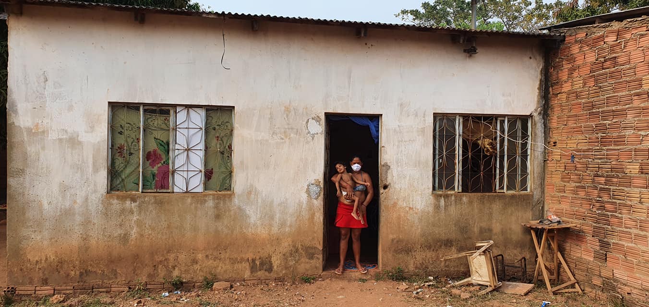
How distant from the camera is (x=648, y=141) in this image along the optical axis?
4.44m

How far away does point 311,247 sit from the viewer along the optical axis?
17.3 ft

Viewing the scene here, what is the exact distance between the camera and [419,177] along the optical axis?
547cm

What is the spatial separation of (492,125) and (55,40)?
585 cm

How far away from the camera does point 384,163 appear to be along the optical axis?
5.41 meters

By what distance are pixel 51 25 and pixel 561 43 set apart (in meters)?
6.67

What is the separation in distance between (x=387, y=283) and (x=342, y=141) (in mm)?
3997

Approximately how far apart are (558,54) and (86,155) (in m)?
6.45

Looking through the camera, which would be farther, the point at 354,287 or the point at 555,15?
the point at 555,15

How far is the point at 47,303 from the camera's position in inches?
180

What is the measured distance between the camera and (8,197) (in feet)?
15.1

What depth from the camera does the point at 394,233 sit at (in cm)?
544

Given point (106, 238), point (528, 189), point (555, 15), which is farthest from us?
point (555, 15)

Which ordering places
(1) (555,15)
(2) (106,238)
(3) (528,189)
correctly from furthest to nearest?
(1) (555,15), (3) (528,189), (2) (106,238)

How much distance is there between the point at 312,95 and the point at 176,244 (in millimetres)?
2638

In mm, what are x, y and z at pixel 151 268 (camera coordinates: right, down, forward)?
(-2197, 1470, 4938)

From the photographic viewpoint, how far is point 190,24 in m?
4.95

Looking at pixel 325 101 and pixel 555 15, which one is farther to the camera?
pixel 555 15

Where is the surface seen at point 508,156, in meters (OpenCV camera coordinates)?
(2.69, 0.04, 5.68)

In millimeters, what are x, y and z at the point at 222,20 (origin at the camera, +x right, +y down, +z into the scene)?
(-1314, -1702, 4973)

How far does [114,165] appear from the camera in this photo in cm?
488

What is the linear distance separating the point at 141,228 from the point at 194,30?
260 cm
